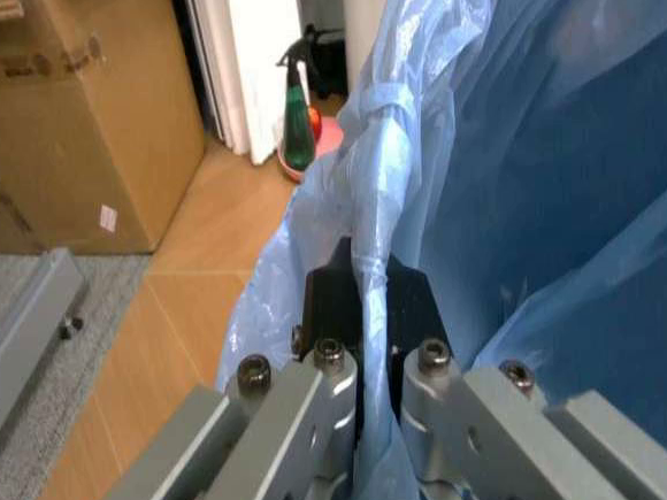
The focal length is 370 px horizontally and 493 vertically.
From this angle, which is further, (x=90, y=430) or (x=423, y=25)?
(x=90, y=430)

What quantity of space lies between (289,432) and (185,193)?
2.946ft

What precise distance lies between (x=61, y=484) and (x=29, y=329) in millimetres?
196

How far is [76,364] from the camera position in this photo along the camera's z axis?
0.623m

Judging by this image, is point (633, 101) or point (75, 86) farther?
point (75, 86)

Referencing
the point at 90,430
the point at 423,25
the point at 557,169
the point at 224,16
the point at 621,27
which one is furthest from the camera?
the point at 224,16

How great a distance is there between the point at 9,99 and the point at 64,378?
0.359 metres

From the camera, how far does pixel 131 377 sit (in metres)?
0.598

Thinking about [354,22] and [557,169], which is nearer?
[557,169]

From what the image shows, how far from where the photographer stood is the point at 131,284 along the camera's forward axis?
0.727m

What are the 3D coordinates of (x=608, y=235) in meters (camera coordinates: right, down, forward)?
(0.155, -0.006, 0.209)

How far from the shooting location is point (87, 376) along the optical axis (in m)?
0.606

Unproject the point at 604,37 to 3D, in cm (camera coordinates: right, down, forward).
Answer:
(11.5, -6.8, 15.9)

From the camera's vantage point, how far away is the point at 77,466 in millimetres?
516

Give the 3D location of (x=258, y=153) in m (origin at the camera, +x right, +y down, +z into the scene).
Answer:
(-0.182, -0.176, 0.905)

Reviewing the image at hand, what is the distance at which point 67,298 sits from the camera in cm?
65.0

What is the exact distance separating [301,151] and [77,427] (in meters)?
0.579

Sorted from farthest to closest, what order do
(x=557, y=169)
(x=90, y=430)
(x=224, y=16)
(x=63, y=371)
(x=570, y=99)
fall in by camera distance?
(x=224, y=16)
(x=63, y=371)
(x=90, y=430)
(x=557, y=169)
(x=570, y=99)

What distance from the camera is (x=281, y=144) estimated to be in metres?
0.925

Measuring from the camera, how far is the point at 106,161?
0.662 meters

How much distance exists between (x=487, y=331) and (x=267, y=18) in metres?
0.748

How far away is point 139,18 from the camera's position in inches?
28.26

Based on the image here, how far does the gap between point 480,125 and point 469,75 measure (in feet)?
0.086
